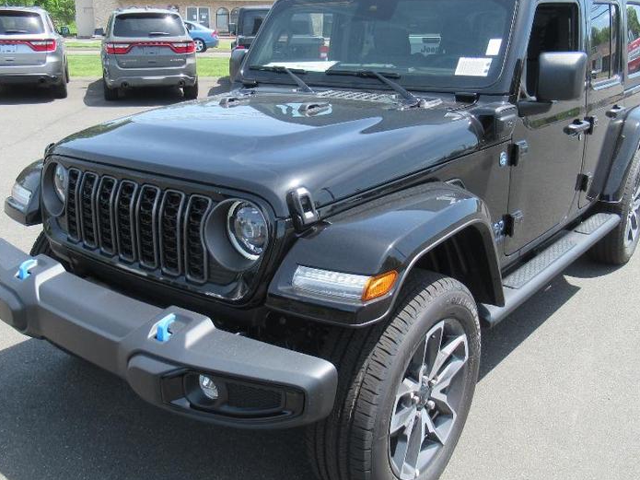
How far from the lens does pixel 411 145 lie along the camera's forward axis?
276 cm

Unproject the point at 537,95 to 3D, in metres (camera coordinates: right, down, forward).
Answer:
(1.02, -0.68, 3.31)

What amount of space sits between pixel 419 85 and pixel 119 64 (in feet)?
35.4

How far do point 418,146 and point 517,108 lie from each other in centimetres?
77

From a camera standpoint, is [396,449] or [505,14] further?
[505,14]

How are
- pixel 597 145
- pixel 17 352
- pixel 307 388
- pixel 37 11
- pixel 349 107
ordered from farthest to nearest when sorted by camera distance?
pixel 37 11 > pixel 597 145 > pixel 17 352 > pixel 349 107 > pixel 307 388

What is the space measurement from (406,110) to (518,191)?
740 millimetres

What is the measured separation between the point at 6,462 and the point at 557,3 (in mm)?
3458

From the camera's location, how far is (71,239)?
9.58 feet

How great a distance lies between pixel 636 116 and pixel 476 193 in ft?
7.91

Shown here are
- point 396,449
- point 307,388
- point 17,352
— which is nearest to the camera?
point 307,388

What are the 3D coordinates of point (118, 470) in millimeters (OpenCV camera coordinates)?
(-833, 951, 2838)

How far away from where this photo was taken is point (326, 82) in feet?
12.0

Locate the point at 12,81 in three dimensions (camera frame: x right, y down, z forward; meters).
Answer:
(-5.86, -3.02, 12.93)

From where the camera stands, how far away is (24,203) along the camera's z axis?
10.3 ft

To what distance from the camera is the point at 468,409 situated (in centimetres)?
295

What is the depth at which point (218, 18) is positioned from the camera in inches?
2135

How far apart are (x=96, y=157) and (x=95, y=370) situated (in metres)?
1.34

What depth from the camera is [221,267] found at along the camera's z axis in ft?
7.73

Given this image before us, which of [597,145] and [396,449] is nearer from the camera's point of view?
[396,449]

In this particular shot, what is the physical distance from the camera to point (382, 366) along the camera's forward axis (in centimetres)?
230

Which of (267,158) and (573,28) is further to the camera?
(573,28)

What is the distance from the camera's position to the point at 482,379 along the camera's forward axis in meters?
3.63
